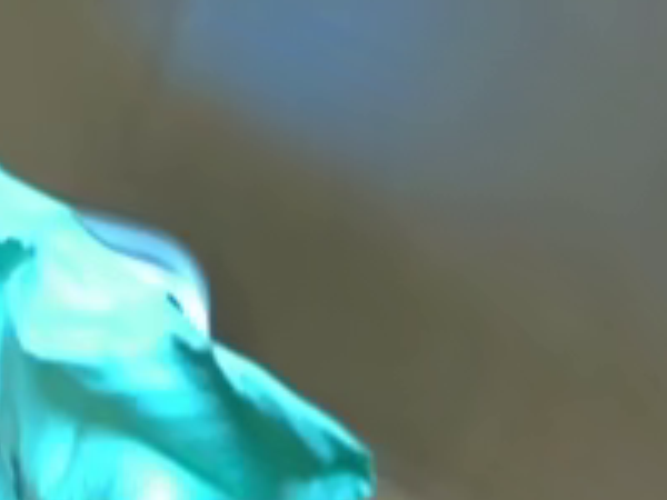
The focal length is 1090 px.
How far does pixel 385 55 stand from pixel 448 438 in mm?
173

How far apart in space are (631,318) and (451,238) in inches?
2.31

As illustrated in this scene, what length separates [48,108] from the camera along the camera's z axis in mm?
389

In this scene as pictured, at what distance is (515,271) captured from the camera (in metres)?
0.354

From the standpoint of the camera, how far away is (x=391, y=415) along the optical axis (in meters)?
0.431

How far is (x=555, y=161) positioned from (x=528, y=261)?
4.1cm

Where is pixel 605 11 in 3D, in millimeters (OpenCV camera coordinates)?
(67, -60, 279)

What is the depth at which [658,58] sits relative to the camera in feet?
0.928

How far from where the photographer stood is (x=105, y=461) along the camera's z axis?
2.85 inches

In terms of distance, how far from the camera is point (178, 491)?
7.1 centimetres

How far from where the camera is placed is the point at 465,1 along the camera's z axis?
0.959ft

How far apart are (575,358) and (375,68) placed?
121 mm

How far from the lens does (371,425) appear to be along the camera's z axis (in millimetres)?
438

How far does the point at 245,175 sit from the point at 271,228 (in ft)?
0.077

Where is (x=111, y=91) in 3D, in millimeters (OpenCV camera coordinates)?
(-78, -55, 369)

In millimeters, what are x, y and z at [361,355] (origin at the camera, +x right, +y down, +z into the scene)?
(9, 39, 413)

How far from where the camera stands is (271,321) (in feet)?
1.382

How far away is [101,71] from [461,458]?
0.661 feet
